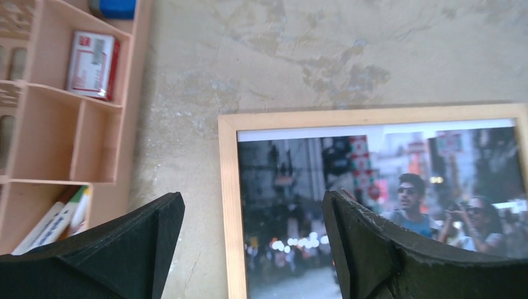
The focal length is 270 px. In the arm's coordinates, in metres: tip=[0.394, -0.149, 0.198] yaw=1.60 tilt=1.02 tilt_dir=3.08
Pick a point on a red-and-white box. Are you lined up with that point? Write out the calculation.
Red-and-white box: at (96, 47)
Going straight down, the gripper lands at: (239, 199)
Offset right in the image ≈ -0.155 m
Offset up in the image ≈ 0.157 m
Image right, in the arm's axes = (cos(yaw), sin(yaw)) = (cos(1.60), sin(1.60)) = (-0.029, 1.000)
Image up, in the arm's axes = (-sin(yaw), cos(yaw)) = (-1.000, -0.029)
Move = offset right × image right + offset up × image up = -0.155 × (-0.029, 1.000) + 0.157 × (-1.000, -0.029) = (-0.153, -0.160) m
Goal = tip + move = (0.394, -0.149) + (-0.153, -0.160) = (0.241, -0.309) m
Distance to move = √((-0.153)² + (-0.160)²) = 0.221 m
Lined up (within 0.02 m)? 0.221 ≥ 0.02, so no
